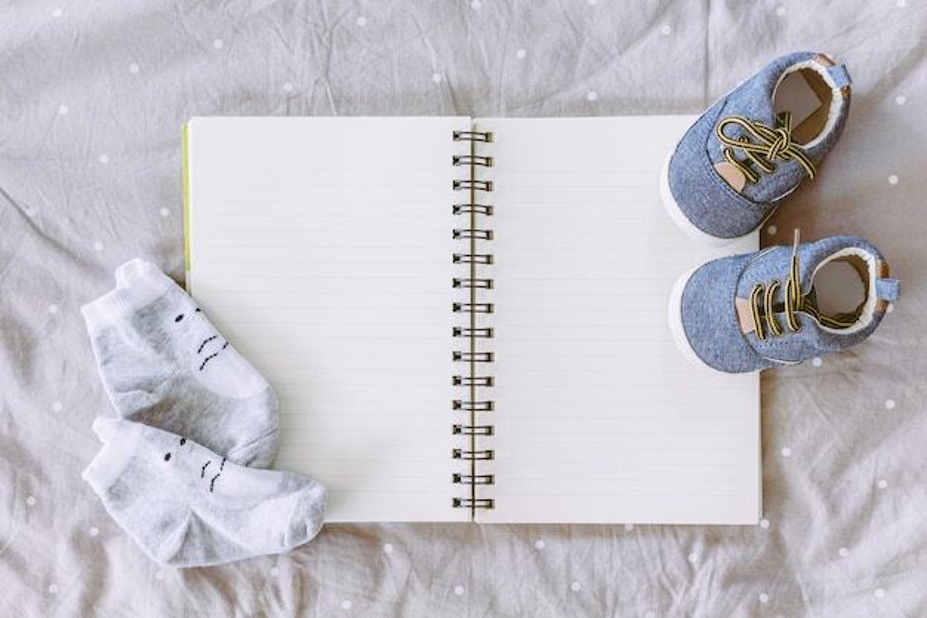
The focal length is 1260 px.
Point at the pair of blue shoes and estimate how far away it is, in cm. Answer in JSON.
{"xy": [742, 200], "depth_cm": 62.4}
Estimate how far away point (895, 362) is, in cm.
66.6
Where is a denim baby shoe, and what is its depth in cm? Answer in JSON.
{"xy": [782, 303], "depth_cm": 61.0}
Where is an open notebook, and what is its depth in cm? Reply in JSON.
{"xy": [470, 316], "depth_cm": 66.8}
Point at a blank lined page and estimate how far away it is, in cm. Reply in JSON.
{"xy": [603, 337], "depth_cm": 66.7}
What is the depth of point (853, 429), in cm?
66.7
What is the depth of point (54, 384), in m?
0.673
